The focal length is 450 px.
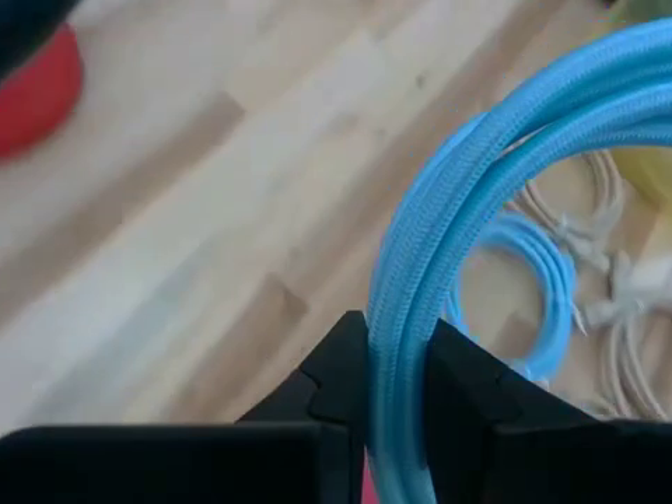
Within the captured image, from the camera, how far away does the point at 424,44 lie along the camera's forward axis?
437 mm

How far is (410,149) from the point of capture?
1.302ft

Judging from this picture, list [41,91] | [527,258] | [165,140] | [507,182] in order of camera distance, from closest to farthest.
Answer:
[507,182]
[41,91]
[165,140]
[527,258]

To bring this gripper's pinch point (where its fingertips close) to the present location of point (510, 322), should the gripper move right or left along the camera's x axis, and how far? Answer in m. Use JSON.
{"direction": "right", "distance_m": 0.134}

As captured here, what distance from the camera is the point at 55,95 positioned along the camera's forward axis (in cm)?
29.7

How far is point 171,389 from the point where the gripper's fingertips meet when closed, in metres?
0.223

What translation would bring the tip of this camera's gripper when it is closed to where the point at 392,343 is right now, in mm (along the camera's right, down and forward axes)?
(-2, -3, -22)

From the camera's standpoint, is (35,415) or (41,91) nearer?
(35,415)

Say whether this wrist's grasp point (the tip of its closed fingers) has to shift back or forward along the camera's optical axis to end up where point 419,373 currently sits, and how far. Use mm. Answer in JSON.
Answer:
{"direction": "back", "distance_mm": 22}

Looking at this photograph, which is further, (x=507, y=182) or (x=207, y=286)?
(x=207, y=286)

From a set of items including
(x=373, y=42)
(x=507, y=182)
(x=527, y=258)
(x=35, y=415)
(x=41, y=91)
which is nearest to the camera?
(x=507, y=182)

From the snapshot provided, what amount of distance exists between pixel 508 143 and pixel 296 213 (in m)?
0.268

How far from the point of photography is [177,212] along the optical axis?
32.0 centimetres

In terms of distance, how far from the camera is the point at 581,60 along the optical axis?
8.3 centimetres

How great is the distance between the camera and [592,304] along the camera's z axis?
1.320 feet

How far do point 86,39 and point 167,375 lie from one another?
9.81 inches

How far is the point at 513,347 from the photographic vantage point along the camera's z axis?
1.216 feet

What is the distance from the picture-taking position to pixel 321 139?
0.372 metres

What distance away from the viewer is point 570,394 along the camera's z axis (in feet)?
1.228

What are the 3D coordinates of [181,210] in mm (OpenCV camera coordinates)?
(-108, -29, 321)

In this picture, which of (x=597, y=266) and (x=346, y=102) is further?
(x=597, y=266)

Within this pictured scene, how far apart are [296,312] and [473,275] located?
0.512 feet

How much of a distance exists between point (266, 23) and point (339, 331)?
1.206 ft

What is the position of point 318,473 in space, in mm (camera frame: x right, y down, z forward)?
(-1, 18, 36)

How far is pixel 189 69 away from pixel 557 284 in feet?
1.138

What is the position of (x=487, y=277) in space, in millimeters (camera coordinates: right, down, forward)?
(130, 22, 382)

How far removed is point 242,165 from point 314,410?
0.303 m
